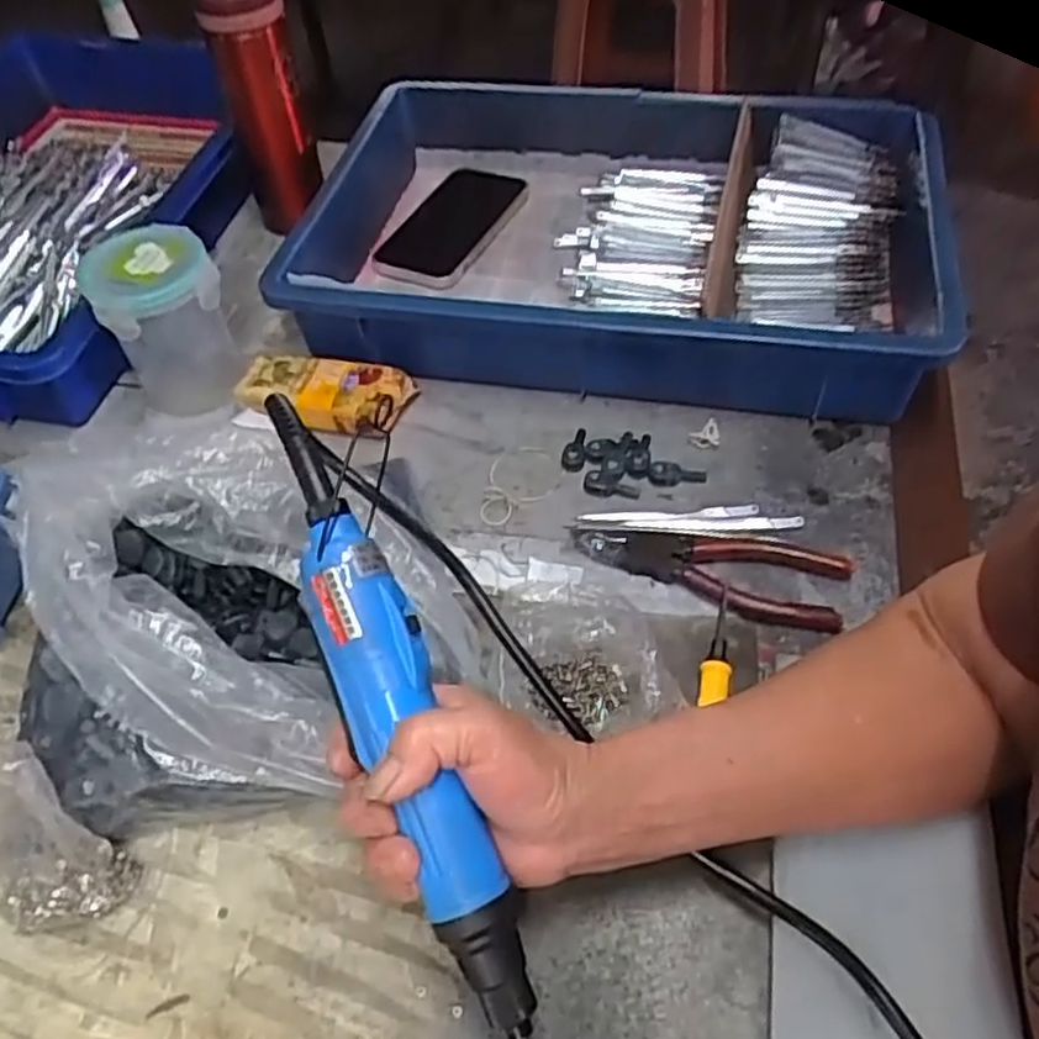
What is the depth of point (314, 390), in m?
0.560
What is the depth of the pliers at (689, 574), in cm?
47.9
